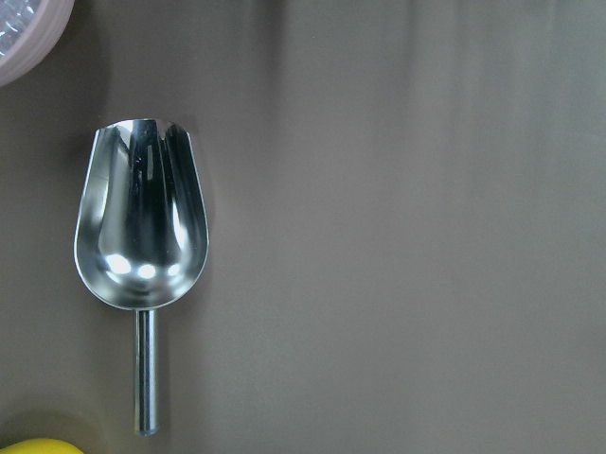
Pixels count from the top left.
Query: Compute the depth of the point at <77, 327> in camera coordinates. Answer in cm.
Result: The depth is 36.8 centimeters.
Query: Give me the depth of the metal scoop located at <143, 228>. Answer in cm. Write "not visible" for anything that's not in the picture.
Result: About 33.1 centimeters from the camera.
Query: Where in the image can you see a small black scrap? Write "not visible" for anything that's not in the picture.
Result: not visible
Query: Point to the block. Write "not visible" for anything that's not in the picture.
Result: not visible
